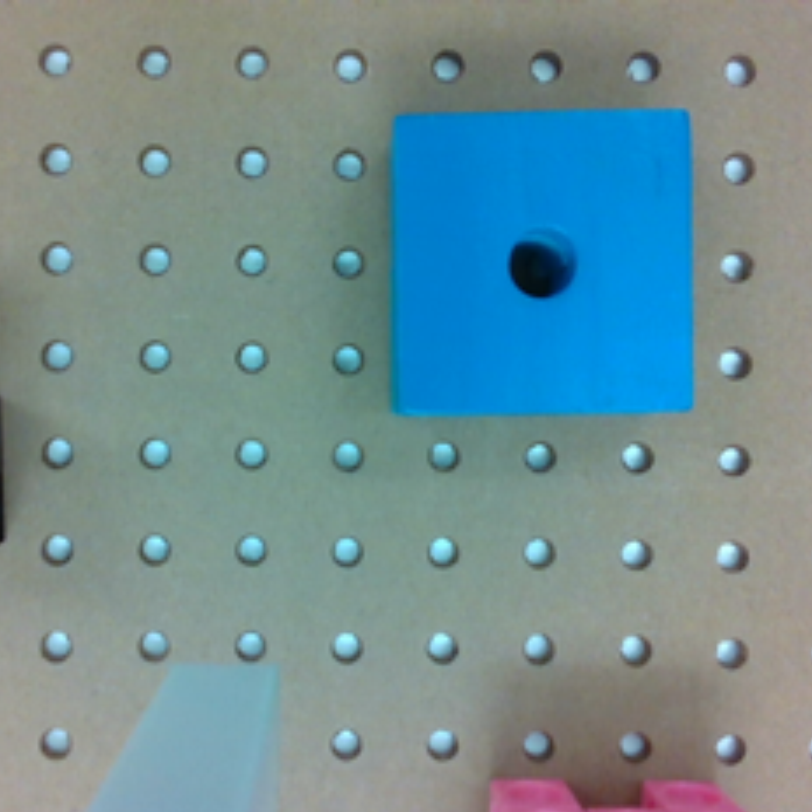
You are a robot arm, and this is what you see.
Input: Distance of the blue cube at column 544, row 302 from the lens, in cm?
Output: About 25.2cm.
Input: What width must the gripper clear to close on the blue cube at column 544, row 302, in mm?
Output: I'd say 69mm.
